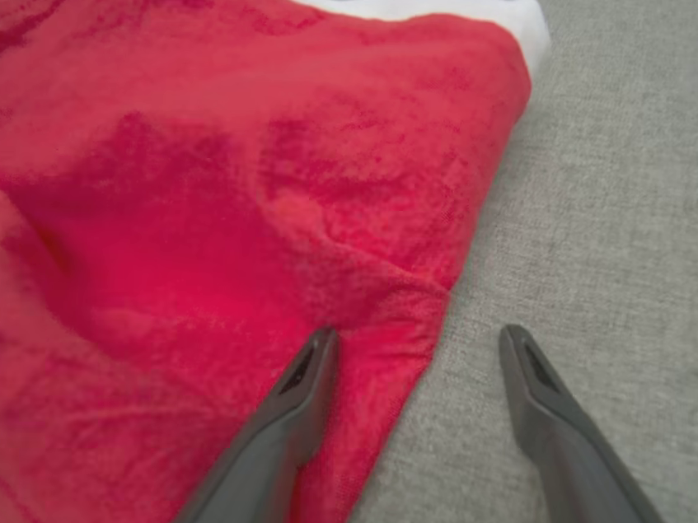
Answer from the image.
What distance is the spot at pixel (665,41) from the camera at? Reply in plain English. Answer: The spot at pixel (665,41) is at a depth of 0.136 m.
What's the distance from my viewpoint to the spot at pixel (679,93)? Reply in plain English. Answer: The depth of the spot at pixel (679,93) is 0.121 m.
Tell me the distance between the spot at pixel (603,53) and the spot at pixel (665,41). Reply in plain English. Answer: From the spot at pixel (603,53) to the spot at pixel (665,41) it is 0.022 m.
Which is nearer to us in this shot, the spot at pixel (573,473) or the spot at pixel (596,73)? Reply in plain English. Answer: Comparing the spot at pixel (573,473) with the spot at pixel (596,73), the nearer to the camera is the spot at pixel (573,473).
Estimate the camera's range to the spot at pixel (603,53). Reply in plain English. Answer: The spot at pixel (603,53) appears at a camera distance of 0.143 m.
